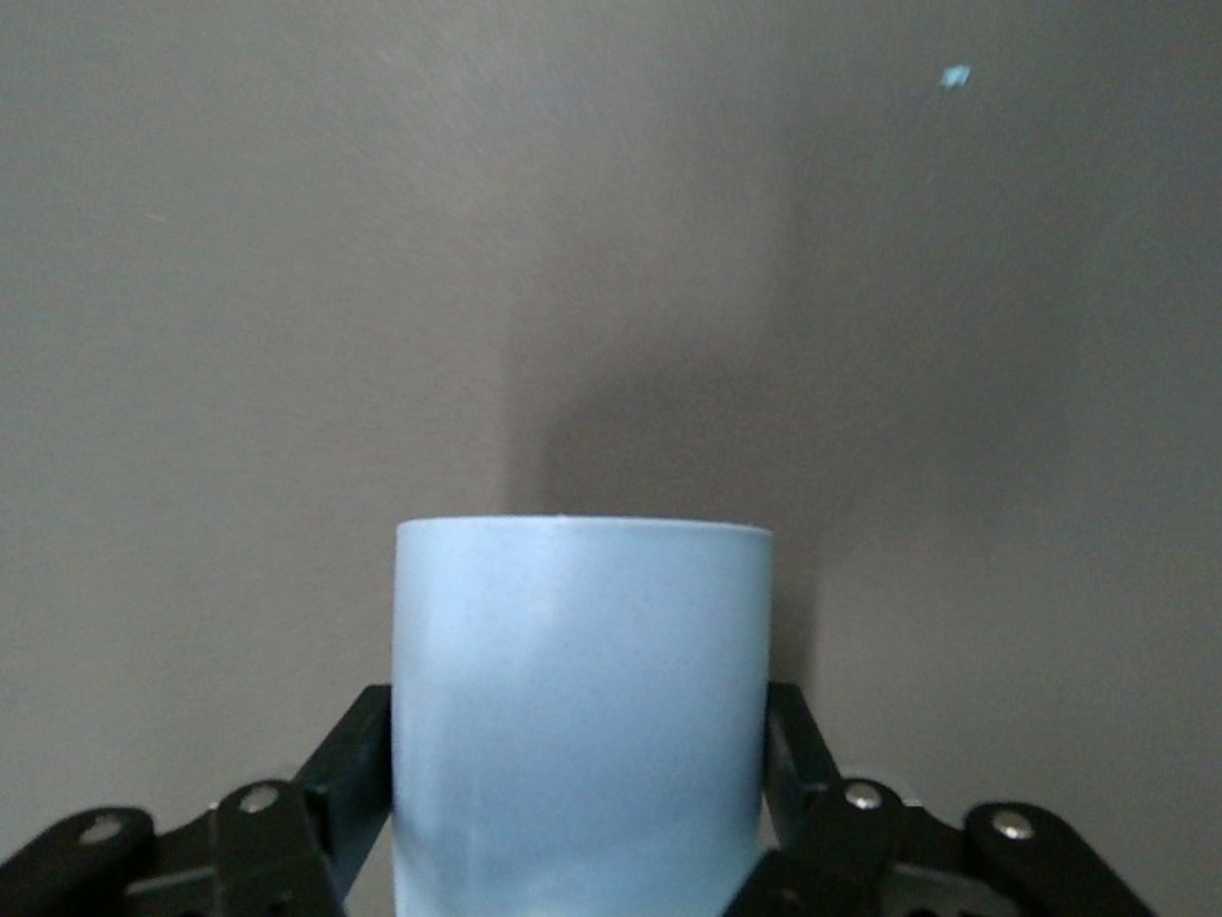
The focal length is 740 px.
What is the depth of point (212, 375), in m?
0.22
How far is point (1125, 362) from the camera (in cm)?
20.5
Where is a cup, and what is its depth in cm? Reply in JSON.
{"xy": [583, 658], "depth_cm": 11.8}
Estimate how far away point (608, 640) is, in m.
0.12
